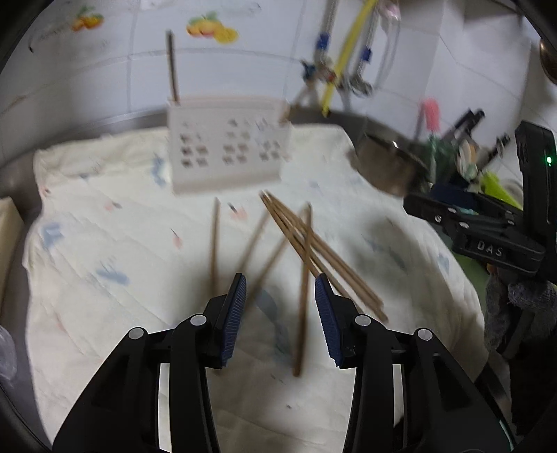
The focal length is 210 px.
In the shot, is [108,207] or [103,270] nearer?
[103,270]

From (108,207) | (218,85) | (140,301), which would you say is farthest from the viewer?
(218,85)

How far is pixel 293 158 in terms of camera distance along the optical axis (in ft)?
1.536

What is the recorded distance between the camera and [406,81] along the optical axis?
43.7cm

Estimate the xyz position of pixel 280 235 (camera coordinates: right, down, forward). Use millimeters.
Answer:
(0, 14, 283)

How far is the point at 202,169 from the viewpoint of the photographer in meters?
0.294

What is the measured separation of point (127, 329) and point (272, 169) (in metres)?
0.317

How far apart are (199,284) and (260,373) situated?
0.360 ft

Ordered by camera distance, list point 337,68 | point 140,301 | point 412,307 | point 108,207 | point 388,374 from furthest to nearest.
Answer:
point 337,68
point 108,207
point 412,307
point 140,301
point 388,374

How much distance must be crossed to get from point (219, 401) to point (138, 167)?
1.202 ft

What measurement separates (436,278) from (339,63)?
51.3cm

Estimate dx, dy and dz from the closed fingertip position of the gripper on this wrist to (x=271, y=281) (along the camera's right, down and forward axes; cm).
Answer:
(-1.0, 2.6, 9.8)

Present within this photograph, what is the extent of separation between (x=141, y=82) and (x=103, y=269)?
1.016 ft

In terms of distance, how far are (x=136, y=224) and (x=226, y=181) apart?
0.505 feet

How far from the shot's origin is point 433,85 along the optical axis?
0.386 meters

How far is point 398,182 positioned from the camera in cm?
40.9

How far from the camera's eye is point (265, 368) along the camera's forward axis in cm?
15.8

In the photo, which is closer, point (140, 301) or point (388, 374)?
point (388, 374)

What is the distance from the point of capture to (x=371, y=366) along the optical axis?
52mm

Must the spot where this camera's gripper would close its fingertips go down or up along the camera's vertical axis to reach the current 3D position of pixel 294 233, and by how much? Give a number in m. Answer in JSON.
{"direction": "up", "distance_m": 0.023}

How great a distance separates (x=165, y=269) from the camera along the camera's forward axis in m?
0.210

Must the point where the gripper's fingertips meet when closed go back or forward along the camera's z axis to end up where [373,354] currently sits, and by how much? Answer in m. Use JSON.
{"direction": "back", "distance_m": 0.073}

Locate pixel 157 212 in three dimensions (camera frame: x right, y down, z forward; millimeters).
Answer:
(-175, -18, 269)

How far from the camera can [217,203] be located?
0.306m

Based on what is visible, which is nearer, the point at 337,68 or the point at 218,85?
the point at 218,85

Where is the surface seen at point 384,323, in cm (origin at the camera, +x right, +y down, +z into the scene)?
(11.9, 11.2, 20.6)

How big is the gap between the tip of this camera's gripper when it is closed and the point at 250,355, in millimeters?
93
